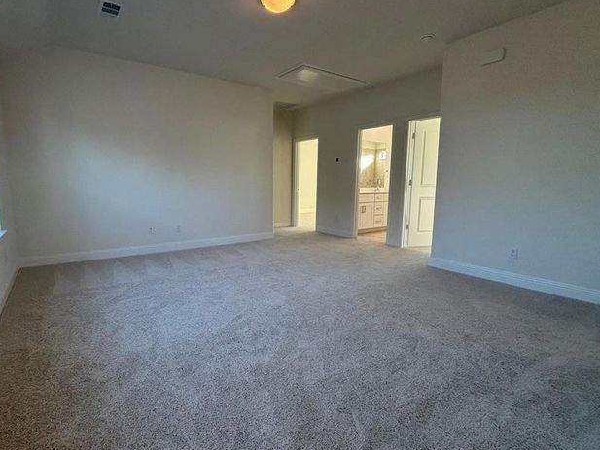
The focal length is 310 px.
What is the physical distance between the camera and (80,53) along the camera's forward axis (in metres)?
3.68

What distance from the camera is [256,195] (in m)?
5.68

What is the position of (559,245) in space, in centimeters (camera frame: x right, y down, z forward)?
(251, 20, 328)

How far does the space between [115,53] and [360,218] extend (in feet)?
16.0

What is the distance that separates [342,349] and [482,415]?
2.62 feet

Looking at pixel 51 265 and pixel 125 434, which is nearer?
pixel 125 434

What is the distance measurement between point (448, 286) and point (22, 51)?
18.3 feet

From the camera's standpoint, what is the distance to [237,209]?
546 centimetres

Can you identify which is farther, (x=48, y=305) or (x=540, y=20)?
(x=540, y=20)

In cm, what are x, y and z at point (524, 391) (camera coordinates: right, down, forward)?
(120, 90, 180)

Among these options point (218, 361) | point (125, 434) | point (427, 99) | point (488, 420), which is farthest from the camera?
point (427, 99)

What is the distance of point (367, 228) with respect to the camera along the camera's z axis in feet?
21.7

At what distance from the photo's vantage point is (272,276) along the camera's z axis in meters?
3.63

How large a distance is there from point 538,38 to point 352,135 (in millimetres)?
2978

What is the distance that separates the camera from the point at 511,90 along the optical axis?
3.43 meters

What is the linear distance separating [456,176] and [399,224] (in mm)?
1535

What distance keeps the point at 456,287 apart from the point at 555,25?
264 centimetres

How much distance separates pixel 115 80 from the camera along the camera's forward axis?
13.0 feet

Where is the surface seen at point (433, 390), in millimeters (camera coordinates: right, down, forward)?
(707, 893, 1753)

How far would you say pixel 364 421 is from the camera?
1.49m

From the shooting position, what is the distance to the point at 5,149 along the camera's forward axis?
330 centimetres

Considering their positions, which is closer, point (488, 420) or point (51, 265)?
point (488, 420)

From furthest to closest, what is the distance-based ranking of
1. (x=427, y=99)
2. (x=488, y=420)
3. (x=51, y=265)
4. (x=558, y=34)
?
(x=427, y=99), (x=51, y=265), (x=558, y=34), (x=488, y=420)
